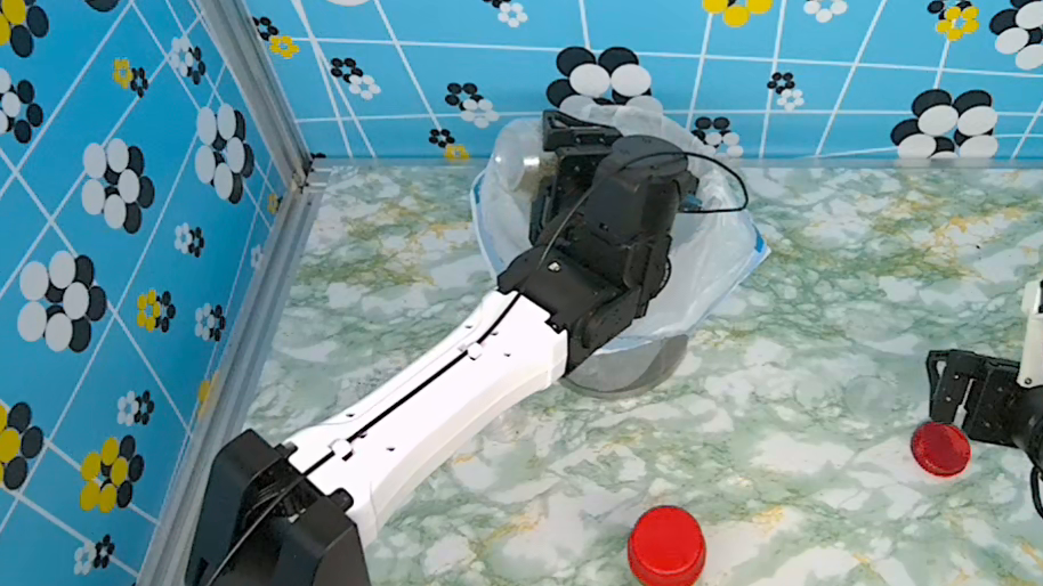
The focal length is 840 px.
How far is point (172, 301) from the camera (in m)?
0.971
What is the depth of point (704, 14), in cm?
109.1
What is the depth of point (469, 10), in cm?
107.9
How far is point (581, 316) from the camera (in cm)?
56.1
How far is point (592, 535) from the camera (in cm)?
89.4
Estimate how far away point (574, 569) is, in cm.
86.7
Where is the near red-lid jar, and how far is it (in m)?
(666, 547), 0.753 m
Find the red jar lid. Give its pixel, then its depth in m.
(944, 450), 0.929 m
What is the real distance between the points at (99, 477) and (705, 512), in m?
0.617
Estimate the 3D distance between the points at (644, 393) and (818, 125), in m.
0.498
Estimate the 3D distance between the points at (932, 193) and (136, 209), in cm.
100.1
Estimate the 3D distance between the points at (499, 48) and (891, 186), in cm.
58.6
